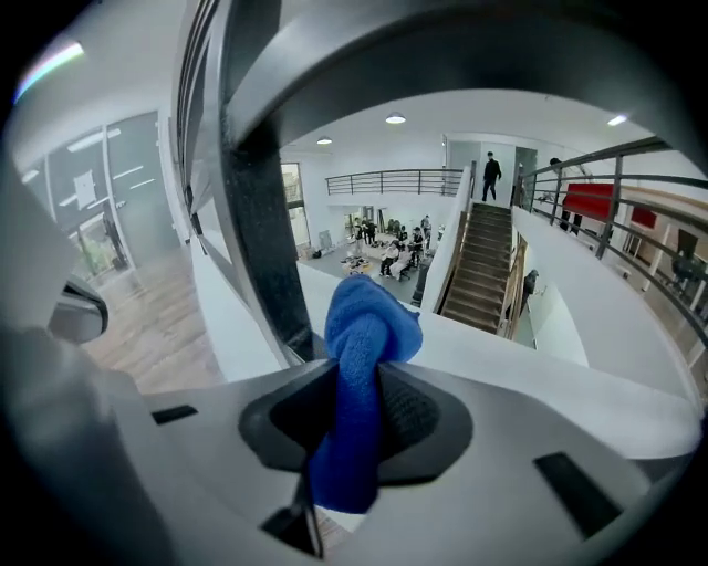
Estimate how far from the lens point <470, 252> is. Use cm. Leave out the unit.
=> 367
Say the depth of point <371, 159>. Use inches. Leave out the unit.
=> 236
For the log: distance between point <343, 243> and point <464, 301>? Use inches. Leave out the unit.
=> 288
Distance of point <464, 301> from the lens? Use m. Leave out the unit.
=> 3.24
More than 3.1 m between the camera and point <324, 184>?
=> yes
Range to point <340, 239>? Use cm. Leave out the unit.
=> 937
